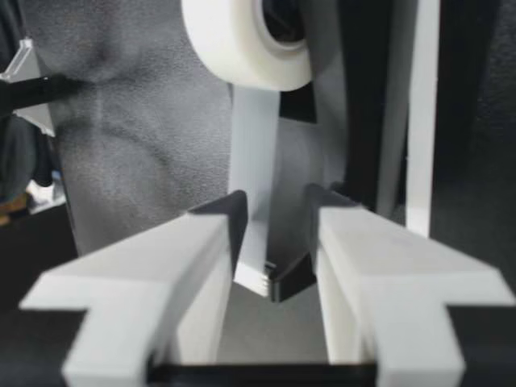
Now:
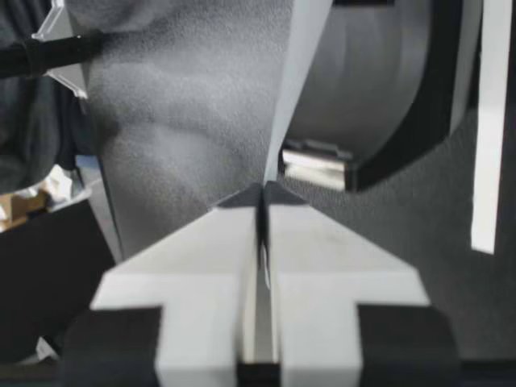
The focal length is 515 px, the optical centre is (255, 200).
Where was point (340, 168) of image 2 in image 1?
[266, 277]
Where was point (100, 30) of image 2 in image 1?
[65, 76]
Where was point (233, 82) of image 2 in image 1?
[188, 145]
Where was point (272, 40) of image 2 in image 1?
[224, 113]
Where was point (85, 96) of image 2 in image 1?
[52, 134]
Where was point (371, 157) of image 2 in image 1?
[293, 268]
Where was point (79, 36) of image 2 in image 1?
[46, 78]
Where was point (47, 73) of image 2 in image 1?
[14, 113]
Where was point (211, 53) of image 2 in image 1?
[168, 115]
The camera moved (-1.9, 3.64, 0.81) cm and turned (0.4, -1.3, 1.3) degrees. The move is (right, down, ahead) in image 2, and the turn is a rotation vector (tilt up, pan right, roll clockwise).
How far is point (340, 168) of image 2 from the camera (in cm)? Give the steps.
Same point in image 1: (266, 277)
Lens distortion: small
With the camera's turn undone = (266, 277) rotated by (-0.4, 1.3, -1.3) degrees = (280, 280)
Disparity in y = 280 − 168 = 112 px
Pixels from centre = 280 − 200 = 80 px
Depth = (focal length × move down − pixels from centre × move ahead) / disparity = (515 × 3.64 − 80 × 0.81) / 112 = (1874.6 − 64.8) / 112 = 1809.8 / 112 = 16.2 cm
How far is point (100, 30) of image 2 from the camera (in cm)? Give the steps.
Same point in image 1: (65, 76)
Lens distortion: small
With the camera's turn undone = (65, 76) rotated by (-0.4, 1.3, -1.3) degrees = (76, 85)
Disparity in y = 85 − 30 = 55 px
Pixels from centre = 85 − 200 = -115 px
Depth = (focal length × move down − pixels from centre × move ahead) / disparity = (515 × 3.64 − (-115) × 0.81) / 55 = (1874.6 − (-93.15)) / 55 = 1967.75 / 55 = 35.8 cm
